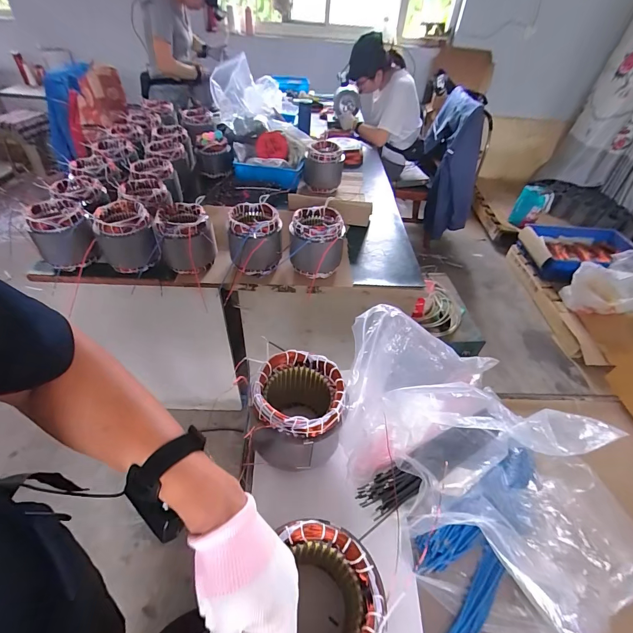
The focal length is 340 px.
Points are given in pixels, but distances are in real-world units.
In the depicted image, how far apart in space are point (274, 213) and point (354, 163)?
1016 mm

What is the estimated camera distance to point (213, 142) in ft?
4.975

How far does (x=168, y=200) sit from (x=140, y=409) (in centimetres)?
100.4

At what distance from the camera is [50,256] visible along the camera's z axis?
3.321 feet

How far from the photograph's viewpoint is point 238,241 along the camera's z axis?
983mm

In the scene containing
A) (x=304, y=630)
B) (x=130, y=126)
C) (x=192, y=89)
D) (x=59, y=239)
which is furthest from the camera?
(x=192, y=89)

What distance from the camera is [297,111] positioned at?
212.1 cm

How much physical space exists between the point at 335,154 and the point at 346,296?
0.695m

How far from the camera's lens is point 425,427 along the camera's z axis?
595mm

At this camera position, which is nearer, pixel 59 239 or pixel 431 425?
pixel 431 425

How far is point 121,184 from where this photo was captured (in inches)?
44.19

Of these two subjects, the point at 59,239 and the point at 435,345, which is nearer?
the point at 435,345

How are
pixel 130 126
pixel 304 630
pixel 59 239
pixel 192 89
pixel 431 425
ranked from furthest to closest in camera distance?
pixel 192 89 > pixel 130 126 > pixel 59 239 > pixel 431 425 > pixel 304 630

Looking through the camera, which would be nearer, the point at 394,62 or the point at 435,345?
the point at 435,345

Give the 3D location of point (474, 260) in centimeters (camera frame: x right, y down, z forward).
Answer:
(120.5, -42.8, 268.5)

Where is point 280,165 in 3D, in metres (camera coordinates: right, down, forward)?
(-0.159, -0.642, 1.473)

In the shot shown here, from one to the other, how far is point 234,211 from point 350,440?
0.749m

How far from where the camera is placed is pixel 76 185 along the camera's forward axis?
3.715 ft

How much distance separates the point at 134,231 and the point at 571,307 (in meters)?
2.435

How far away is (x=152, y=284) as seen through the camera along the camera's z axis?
1.051 meters

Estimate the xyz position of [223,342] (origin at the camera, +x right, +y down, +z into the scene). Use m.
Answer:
(-0.308, 0.085, 1.118)

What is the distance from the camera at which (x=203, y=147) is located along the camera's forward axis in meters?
1.508

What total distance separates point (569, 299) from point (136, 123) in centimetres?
256.9
